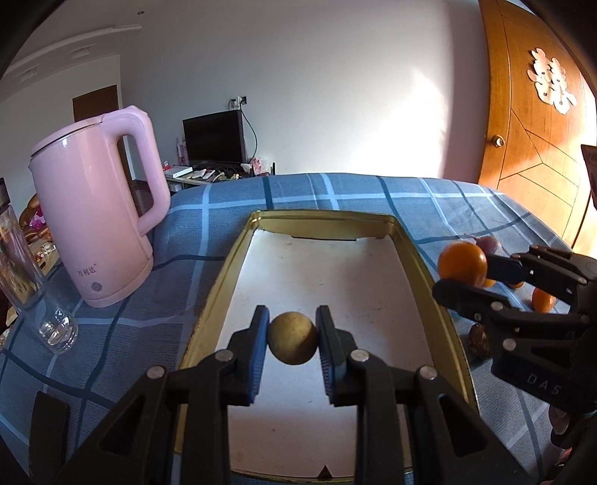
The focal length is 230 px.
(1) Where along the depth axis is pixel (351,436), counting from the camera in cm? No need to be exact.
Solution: It's 12 centimeters away.
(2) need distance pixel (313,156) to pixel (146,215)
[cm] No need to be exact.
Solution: Roughly 139 centimeters in a straight line.
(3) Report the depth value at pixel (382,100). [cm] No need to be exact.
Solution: I'd say 100 centimeters.
